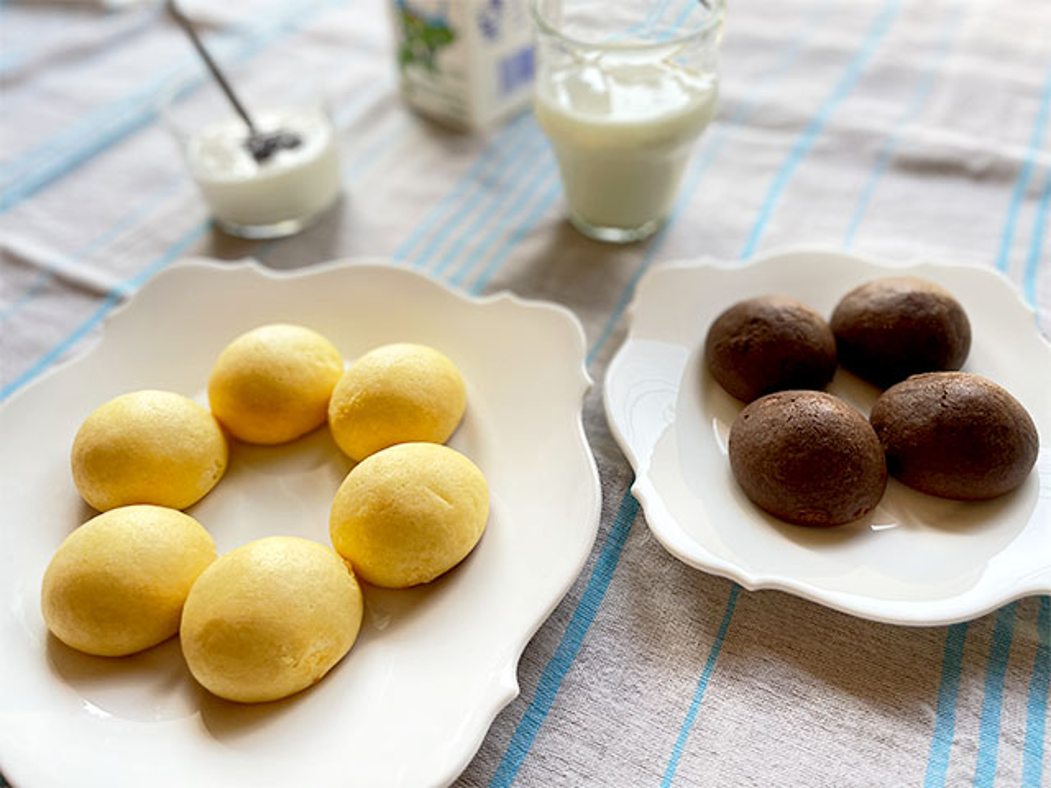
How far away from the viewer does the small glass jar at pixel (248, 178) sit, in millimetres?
582 millimetres
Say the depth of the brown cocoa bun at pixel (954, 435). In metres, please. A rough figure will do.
0.42 metres
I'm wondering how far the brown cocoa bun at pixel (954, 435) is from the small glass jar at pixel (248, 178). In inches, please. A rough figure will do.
13 inches
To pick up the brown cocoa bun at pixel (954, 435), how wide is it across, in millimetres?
59 millimetres
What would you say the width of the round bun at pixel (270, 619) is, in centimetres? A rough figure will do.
6 centimetres
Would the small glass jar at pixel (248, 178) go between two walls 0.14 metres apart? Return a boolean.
true
